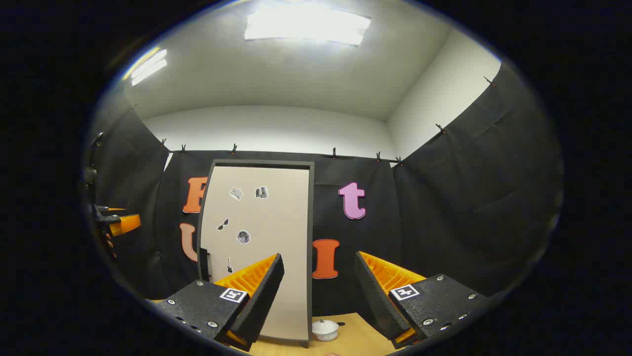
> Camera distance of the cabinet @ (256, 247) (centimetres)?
Looks like 41.4 cm.
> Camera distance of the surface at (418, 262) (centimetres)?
Looks like 72.1 cm.
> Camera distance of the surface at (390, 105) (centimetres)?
Looks like 190.6 cm.
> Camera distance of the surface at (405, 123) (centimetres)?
Looks like 174.6 cm.
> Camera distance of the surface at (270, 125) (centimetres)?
Looks like 174.1 cm.
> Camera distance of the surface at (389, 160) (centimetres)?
Looks like 124.5 cm.
